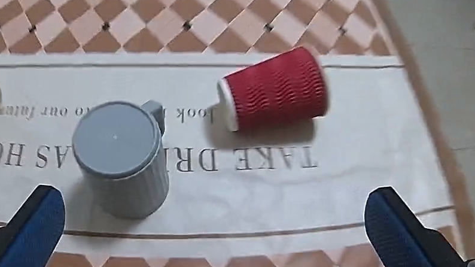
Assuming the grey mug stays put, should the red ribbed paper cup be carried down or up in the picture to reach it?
down
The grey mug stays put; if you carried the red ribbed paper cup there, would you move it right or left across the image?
left
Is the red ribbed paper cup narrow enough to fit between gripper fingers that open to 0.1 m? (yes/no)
yes
